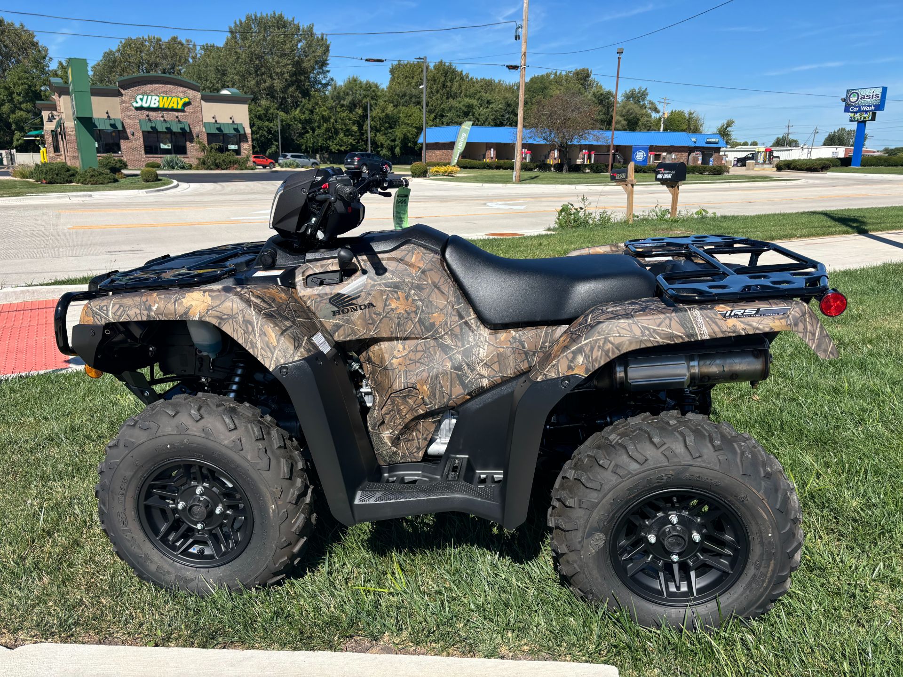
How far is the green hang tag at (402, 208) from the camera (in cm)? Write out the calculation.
Edge pixels: (402, 186), (400, 229)
True size ≈ 19.7 cm
Apparent size = sqrt((402 - 400)^2 + (229 - 186)^2) = 43 px
Focal length ≈ 640 px
Depth = focal length * true size / apparent size = 640 * 19.7 / 43 = 293.2 cm
